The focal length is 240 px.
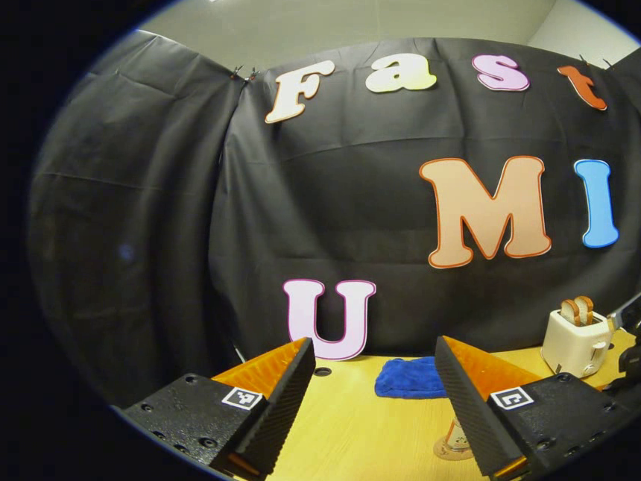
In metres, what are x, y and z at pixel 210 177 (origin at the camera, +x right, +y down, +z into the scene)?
(-0.401, -0.243, 0.757)

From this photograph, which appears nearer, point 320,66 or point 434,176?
point 434,176

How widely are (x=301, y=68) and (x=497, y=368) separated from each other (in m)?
1.092

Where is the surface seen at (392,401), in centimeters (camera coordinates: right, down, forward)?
(12.9, 40.8, 39.8)

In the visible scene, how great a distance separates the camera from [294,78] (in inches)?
28.49

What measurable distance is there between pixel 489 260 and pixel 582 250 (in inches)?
12.02

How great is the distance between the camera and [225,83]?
813 millimetres

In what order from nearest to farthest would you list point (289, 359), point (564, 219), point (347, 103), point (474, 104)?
point (289, 359), point (564, 219), point (474, 104), point (347, 103)

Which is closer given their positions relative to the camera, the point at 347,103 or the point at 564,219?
the point at 564,219

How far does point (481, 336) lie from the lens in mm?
502

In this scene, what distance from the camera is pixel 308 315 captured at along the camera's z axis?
68.4cm

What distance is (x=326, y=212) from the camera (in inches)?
26.35

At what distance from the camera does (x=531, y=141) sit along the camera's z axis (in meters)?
0.404

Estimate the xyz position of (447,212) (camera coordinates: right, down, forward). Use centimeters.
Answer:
(30.8, -8.0, 51.9)

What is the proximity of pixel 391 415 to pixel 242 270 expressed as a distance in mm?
638

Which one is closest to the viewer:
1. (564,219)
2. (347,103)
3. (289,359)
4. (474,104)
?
(289,359)

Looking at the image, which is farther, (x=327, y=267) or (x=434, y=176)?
(x=327, y=267)

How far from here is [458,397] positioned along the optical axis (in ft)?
0.247

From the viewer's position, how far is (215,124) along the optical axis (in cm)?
77.0

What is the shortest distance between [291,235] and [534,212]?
693mm

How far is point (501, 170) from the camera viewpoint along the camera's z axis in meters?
0.457

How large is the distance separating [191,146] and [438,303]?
0.964 m

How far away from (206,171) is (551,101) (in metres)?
1.187
